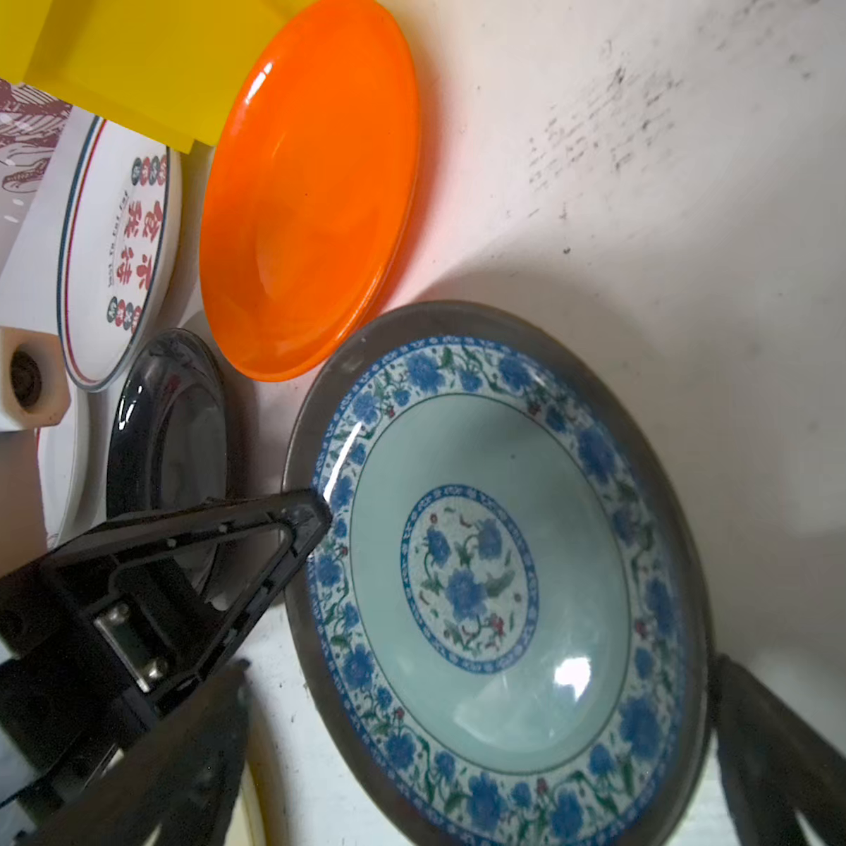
<question>In the gripper frame, what's the up/down move from the current aim to the yellow plastic bin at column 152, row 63, in centimeters? Leave out the unit. Count up as positive.</question>
<answer>12.6</answer>
<question>In the end effector's frame, what displacement reaches the round glossy orange plate at column 317, row 151, in centimeters? Leave out the unit. Positive means right and up and forward.</question>
<answer>[-7.2, 9.1, 18.3]</answer>
<question>Gripper needs to go left or right to reach the black plate at column 167, row 442?</question>
<answer>left</answer>
<question>The yellow plastic bin — depth, in centimeters? Leave out the unit.</question>
<answer>22.7</answer>
<question>How far is it, along the gripper's heading, from the fingertips to the blue-patterned plate at column 495, row 609, in centimeters? Leave out the unit.</question>
<answer>3.8</answer>
<question>Determine the left-right offset of the yellow plastic bin from the fingertips. Answer in centimeters. Leave out the unit. Use signs: + is right.</question>
<answer>-15.5</answer>
<question>Along the line the hand is pointing, how far ahead of the fingertips does the black plate at column 167, row 442 lie, in centimeters? Leave out the unit.</question>
<answer>18.9</answer>
